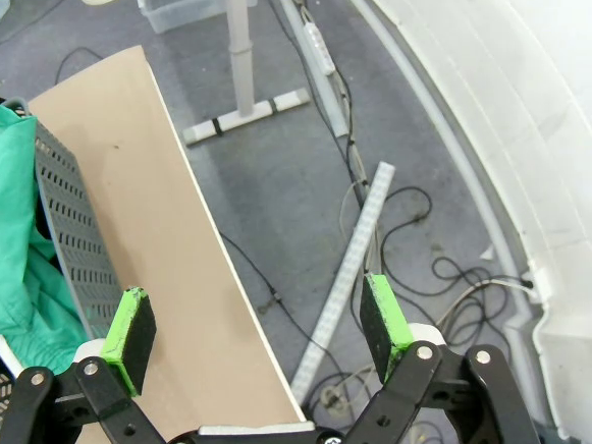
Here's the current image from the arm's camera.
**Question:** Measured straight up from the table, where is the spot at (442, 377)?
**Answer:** 303 mm

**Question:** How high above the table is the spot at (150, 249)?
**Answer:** 0 mm

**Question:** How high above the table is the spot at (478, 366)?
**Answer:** 309 mm

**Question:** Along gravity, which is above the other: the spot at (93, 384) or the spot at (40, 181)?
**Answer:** the spot at (93, 384)

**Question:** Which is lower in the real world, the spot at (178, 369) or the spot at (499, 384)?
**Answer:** the spot at (178, 369)

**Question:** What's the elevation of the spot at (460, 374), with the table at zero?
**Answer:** 303 mm

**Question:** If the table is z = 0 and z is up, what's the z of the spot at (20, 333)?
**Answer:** 104 mm

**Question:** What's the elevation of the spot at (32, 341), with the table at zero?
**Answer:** 100 mm

